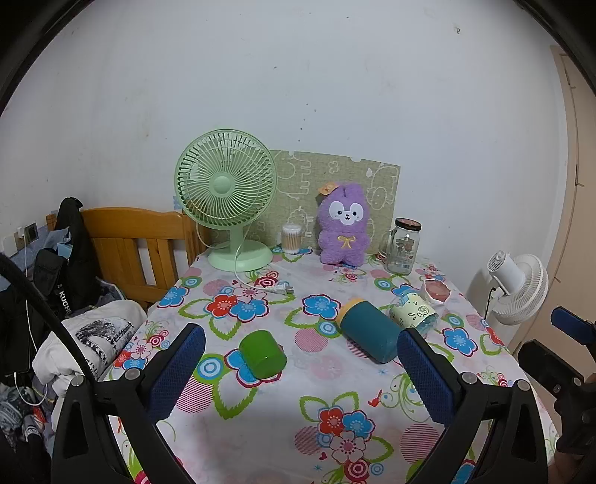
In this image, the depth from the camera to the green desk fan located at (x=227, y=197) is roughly 42.2 cm.
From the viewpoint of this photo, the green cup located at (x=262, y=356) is 26.2 cm away.
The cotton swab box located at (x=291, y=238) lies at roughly 63.6 cm from the camera.
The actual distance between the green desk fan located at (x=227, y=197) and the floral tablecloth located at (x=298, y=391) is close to 36.1 cm.
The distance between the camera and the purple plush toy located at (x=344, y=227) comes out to 56.8 cm.
